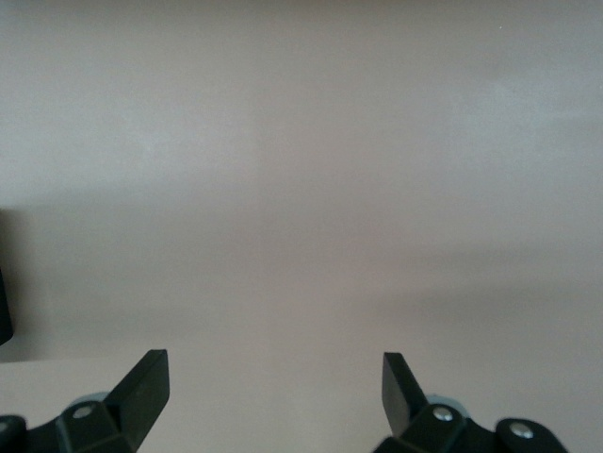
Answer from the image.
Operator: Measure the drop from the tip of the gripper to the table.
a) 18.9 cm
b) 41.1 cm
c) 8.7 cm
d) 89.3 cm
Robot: b)
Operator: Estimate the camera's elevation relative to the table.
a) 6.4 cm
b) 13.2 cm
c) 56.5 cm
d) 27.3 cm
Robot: c)
